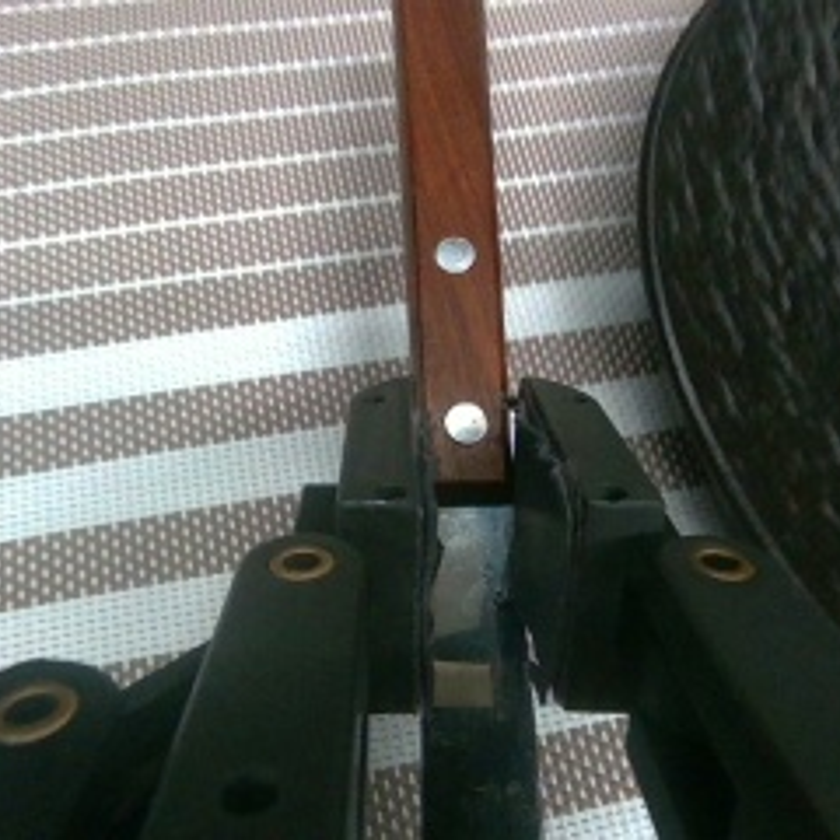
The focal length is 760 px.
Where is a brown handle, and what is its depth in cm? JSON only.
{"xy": [449, 169], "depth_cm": 10.3}
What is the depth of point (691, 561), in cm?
7.1
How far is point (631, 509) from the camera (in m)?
0.075
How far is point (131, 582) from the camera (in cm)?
12.3
